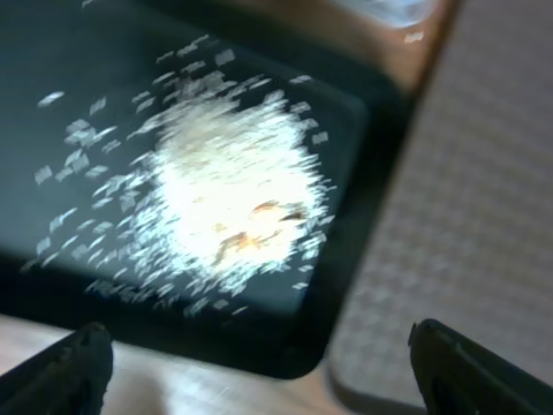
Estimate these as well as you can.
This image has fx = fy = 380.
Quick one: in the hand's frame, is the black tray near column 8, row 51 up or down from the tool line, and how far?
up: 6.0 centimetres
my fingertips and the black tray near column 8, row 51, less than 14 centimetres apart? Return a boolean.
false
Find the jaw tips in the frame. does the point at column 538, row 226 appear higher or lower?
higher
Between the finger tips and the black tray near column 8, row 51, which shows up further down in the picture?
the finger tips
